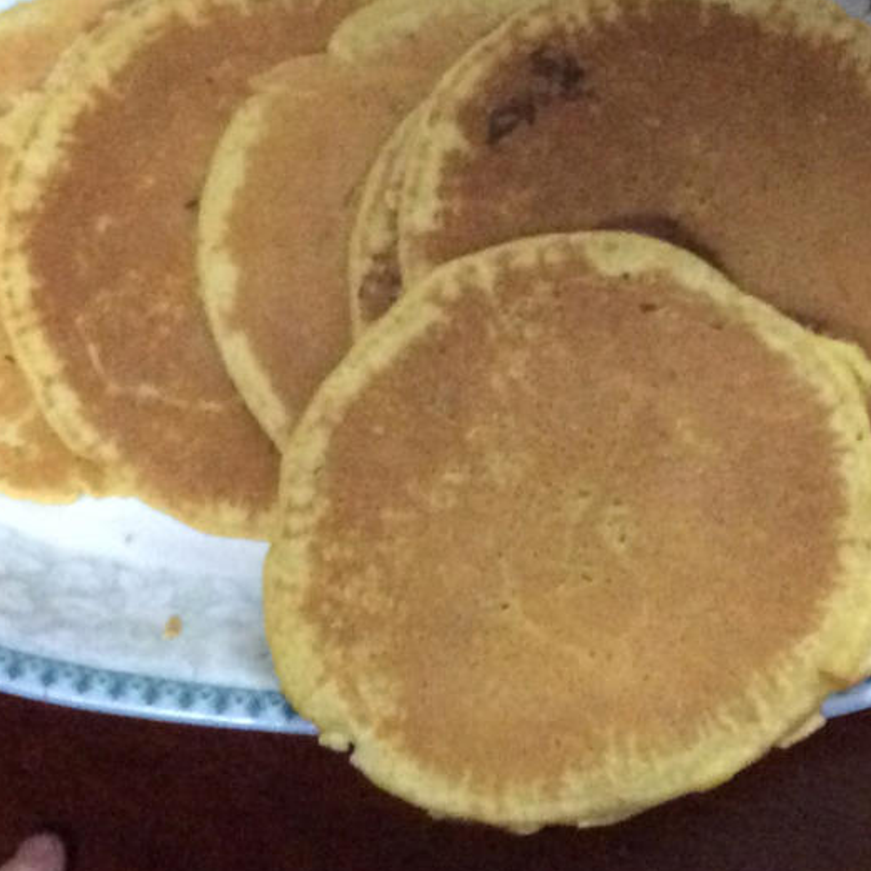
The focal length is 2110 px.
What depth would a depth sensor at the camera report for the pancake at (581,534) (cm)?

36.1

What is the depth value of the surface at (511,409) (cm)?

36.5

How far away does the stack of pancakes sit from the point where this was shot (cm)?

36.5

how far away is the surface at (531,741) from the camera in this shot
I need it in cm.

35.9

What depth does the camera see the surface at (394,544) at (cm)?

36.5

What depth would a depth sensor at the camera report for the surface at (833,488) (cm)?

36.0

